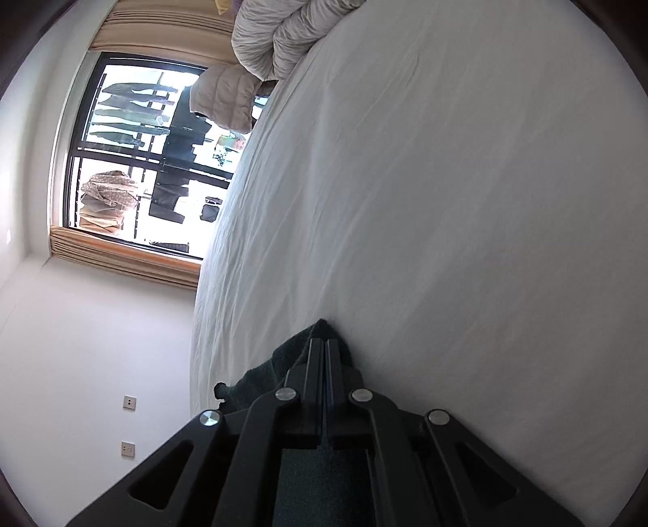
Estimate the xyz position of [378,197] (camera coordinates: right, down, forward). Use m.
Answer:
(0.028, -0.043, 0.119)

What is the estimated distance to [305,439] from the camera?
64 millimetres

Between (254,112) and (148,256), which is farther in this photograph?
(148,256)

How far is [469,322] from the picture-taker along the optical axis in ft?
0.218

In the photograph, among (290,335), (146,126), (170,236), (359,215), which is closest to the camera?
(359,215)

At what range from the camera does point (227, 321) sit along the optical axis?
38.2 cm

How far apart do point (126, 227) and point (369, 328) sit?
3.675 meters

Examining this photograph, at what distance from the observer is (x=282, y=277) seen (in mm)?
209

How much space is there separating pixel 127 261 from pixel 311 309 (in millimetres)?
2557

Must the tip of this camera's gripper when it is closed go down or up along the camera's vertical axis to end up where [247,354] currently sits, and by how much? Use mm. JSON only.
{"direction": "down", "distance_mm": 41}

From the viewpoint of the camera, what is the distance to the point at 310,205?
0.635ft

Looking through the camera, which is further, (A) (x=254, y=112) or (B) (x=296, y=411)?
(A) (x=254, y=112)

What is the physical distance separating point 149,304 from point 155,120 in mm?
1970

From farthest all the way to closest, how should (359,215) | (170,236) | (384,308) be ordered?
(170,236)
(359,215)
(384,308)

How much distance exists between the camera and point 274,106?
630 millimetres

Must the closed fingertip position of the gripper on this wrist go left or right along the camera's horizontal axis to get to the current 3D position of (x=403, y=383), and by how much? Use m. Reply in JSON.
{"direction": "right", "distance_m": 0.028}

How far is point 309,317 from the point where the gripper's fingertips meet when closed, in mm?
30

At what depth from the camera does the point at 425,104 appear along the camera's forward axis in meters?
0.101

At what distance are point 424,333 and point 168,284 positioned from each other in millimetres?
2608

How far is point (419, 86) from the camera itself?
106 millimetres

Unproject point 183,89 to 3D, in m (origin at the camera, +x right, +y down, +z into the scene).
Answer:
(-1.501, -2.037, 1.718)

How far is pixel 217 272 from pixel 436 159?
0.657 metres

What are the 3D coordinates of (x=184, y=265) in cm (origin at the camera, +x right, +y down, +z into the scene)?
(-136.0, -15.2, 213.9)

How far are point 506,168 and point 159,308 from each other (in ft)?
7.962

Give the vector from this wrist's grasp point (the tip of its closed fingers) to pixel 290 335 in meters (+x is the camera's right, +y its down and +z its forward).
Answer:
(-0.025, 0.002, 0.041)

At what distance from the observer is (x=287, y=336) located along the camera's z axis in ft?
0.576
